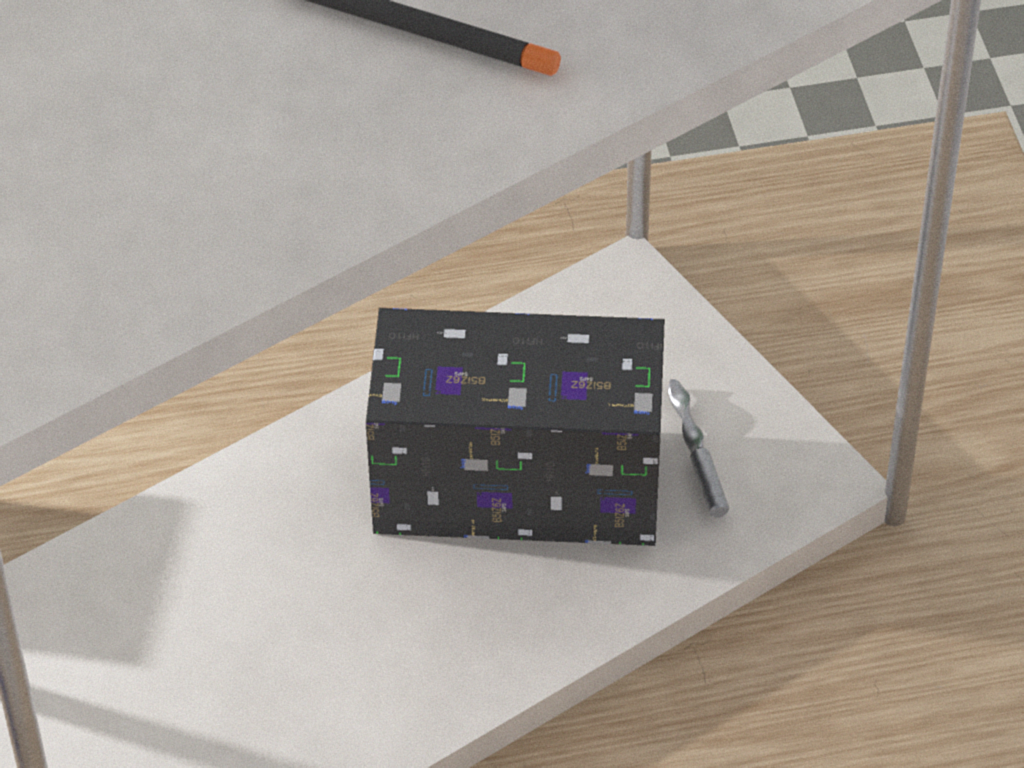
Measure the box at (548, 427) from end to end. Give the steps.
True size: about 12.0 cm
Edges: (366, 420), (660, 432)
Size in pixels = sqrt((660 - 366)^2 + (432 - 420)^2) = 294 px
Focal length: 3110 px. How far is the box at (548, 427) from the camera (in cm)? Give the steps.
Distance from the camera = focal length * true size / size in pixels = 3110 * 12.0 / 294 = 126.9 cm
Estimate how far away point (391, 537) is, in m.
1.324
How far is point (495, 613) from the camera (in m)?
1.298
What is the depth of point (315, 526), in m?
1.328
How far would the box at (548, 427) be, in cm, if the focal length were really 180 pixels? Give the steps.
Distance from the camera = focal length * true size / size in pixels = 180 * 12.0 / 294 = 7.3 cm
